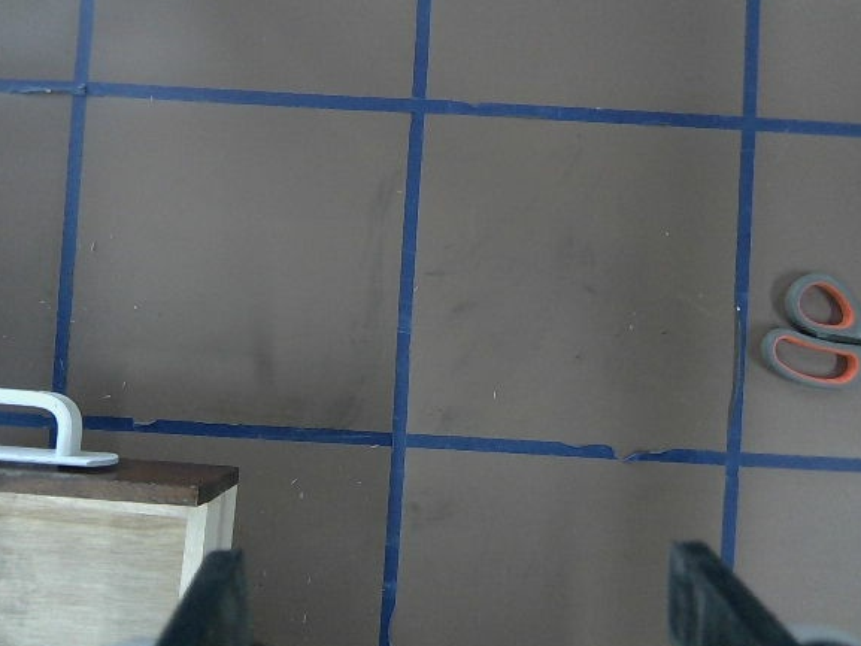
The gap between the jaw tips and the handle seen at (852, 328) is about 0.449 m.
